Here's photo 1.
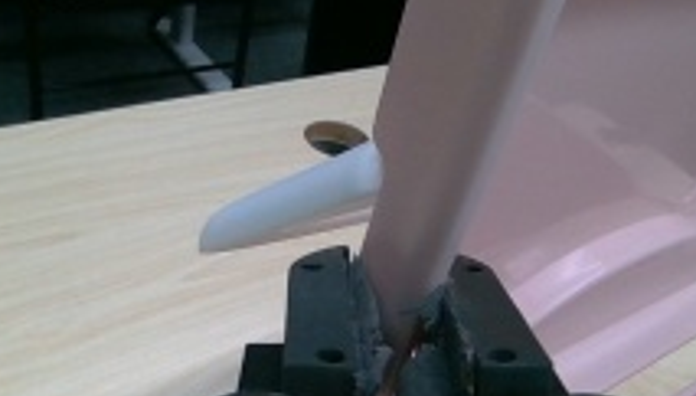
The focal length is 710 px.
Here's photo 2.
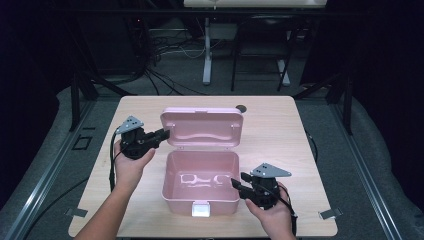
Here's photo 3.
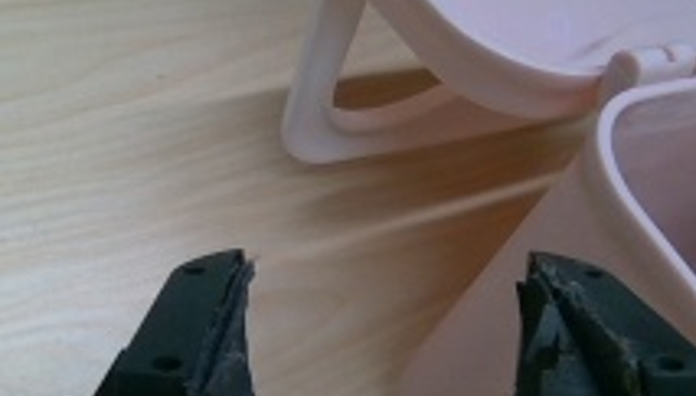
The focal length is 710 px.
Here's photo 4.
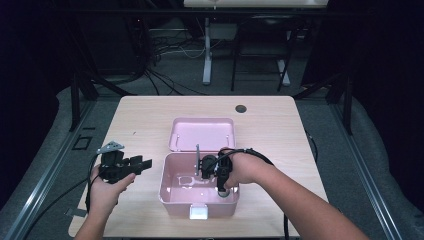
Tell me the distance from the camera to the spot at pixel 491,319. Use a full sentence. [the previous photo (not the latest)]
The spot at pixel 491,319 has a depth from the camera of 7.0 inches.

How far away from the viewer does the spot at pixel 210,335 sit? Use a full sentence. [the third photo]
The camera is separated from the spot at pixel 210,335 by 3.2 inches.

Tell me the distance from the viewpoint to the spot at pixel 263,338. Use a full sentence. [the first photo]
Measured from the camera, the spot at pixel 263,338 is 13.9 inches away.

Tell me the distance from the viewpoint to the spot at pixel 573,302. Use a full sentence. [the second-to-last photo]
The spot at pixel 573,302 sits 3.6 inches from the camera.

